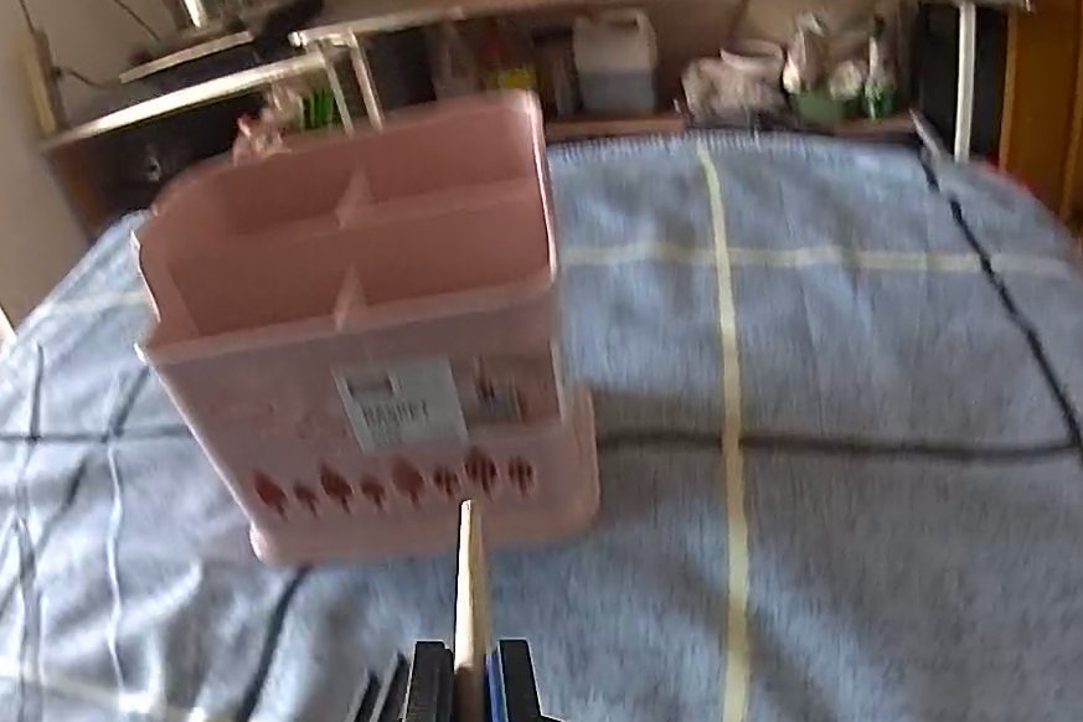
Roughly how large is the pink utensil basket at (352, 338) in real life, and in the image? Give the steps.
True size ≈ 17.0 cm
Edge pixels: (324, 137), (396, 555)
Size in pixels = √((396 − 324)² + (555 − 137)²) = 424 px
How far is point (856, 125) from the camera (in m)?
1.21
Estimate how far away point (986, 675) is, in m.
0.20
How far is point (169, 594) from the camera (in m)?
0.31
